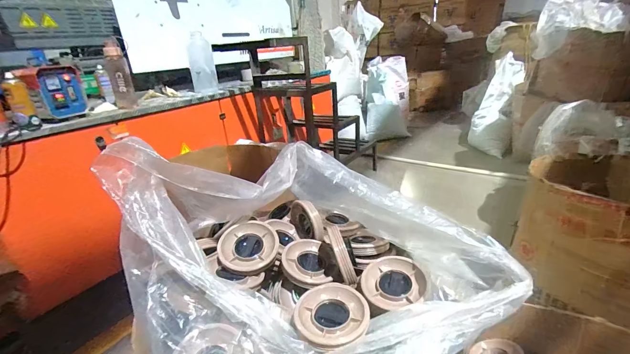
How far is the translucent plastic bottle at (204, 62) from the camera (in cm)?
168.1
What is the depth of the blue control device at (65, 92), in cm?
110.6
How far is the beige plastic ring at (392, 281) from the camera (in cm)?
60.5
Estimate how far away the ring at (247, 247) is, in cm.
67.1
